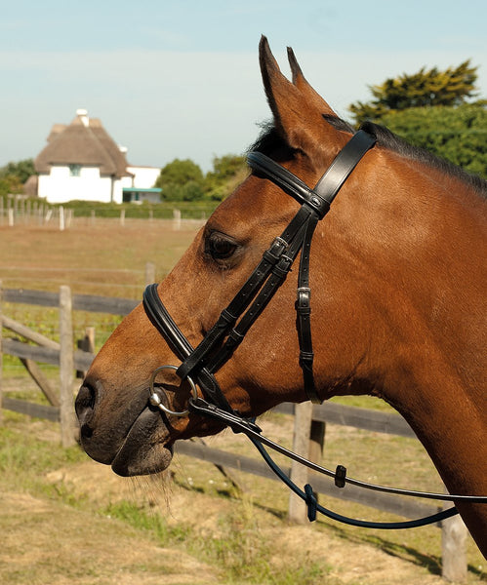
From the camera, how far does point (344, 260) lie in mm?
2154

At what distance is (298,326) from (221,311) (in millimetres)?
251

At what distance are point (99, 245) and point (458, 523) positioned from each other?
31.2 metres

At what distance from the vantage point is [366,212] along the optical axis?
216 centimetres

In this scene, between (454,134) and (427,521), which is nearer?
(427,521)

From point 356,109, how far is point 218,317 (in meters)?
33.1

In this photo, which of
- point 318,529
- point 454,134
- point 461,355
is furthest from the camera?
point 454,134

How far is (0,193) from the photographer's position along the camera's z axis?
65.1m

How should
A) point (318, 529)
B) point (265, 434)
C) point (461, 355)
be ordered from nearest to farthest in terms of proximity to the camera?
point (461, 355) < point (318, 529) < point (265, 434)

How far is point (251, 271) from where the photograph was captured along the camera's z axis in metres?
2.22

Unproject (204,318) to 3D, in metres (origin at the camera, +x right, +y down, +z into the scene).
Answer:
(-0.12, 0.08, 2.28)

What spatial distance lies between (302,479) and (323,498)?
3.37ft

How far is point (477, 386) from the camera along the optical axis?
2.11 meters

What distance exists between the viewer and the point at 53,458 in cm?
818

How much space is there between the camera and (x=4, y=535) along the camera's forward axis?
6082 mm

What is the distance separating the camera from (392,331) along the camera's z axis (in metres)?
2.17

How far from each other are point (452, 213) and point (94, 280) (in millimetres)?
23111

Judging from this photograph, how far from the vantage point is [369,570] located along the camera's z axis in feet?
18.2

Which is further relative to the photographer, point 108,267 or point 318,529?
point 108,267

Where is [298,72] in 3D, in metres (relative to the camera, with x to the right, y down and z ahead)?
(0.18, -0.73, 2.42)

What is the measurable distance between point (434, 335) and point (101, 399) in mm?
1049

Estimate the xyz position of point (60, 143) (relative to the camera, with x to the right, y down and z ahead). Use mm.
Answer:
(-19368, -15795, 77000)

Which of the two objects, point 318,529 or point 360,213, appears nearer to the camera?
point 360,213
